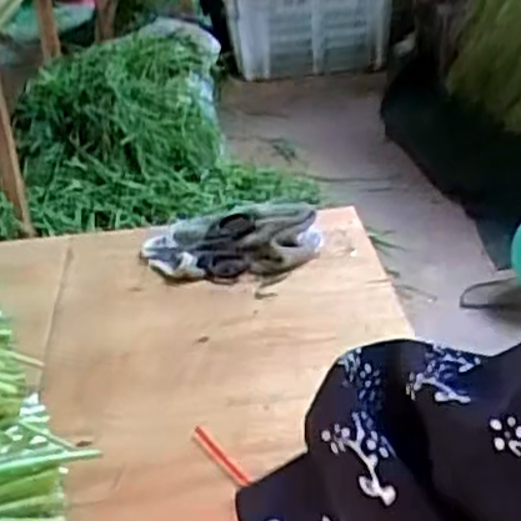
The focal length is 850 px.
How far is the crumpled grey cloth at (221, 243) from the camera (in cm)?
84.2
